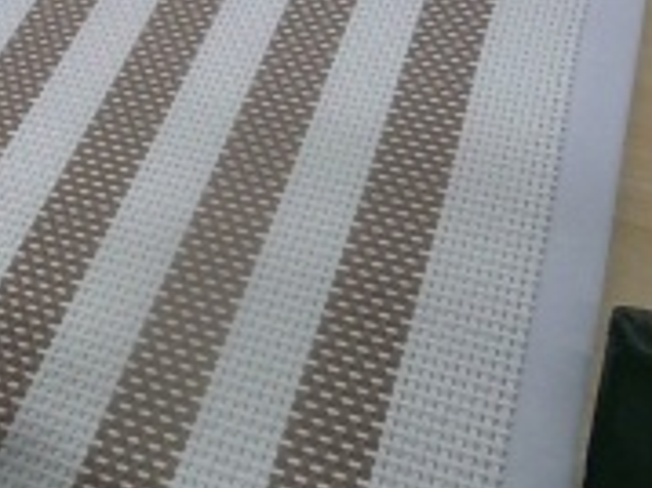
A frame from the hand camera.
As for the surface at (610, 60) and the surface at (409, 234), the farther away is the surface at (610, 60).
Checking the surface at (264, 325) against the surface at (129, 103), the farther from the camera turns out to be the surface at (129, 103).
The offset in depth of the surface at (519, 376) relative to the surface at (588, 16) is -3.8 cm.
